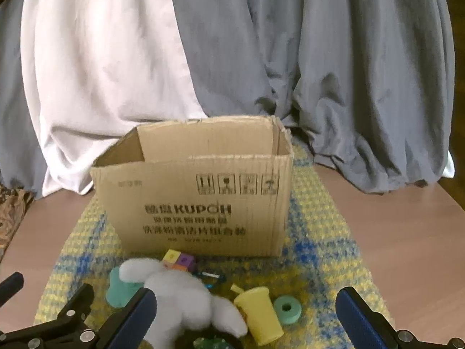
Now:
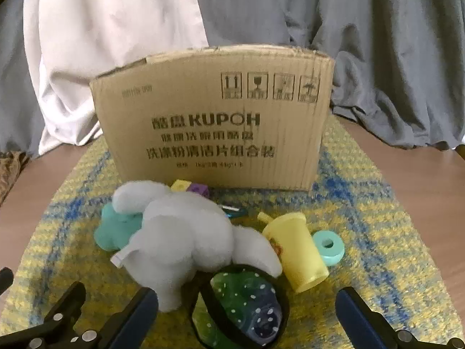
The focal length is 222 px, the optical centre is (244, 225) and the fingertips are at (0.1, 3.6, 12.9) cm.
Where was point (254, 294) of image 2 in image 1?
out of view
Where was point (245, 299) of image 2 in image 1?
out of view
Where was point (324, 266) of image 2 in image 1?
[280, 329]
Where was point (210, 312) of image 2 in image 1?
out of view
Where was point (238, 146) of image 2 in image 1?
[215, 228]
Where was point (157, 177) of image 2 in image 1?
[153, 246]
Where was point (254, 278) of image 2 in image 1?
[221, 342]
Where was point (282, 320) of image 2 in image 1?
out of view
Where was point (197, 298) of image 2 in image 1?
out of view
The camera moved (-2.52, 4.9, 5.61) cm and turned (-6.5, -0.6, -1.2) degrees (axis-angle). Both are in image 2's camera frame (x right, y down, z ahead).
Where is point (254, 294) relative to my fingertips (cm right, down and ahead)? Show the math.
Same point in image 1: out of view, so can't triangulate
Estimated depth ≈ 11.4 cm
Right of the camera ≈ 0.6 cm
Down from the camera ≈ 3.7 cm
From the fingertips = (right, down, depth) - fingertips = (0.6, 3.7, 11.4) - (0.1, 3.6, 12.9) = (0.5, 0.1, -1.5) cm
Between the fingers? yes
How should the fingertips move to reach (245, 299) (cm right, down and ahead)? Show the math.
Same point in image 1: out of view, so can't triangulate
Estimated depth ≈ 11.3 cm
Right of the camera = (x - centre x) * depth / focal length = (245 - 244) * 11.3 / 222 = 0.1 cm
Down from the camera = (y - centre y) * depth / focal length = (299 - 225) * 11.3 / 222 = 3.8 cm
From the fingertips = (right, down, depth) - fingertips = (0.1, 3.8, 11.3) - (0.1, 3.6, 12.9) = (0.0, 0.2, -1.6) cm
Between the fingers? yes
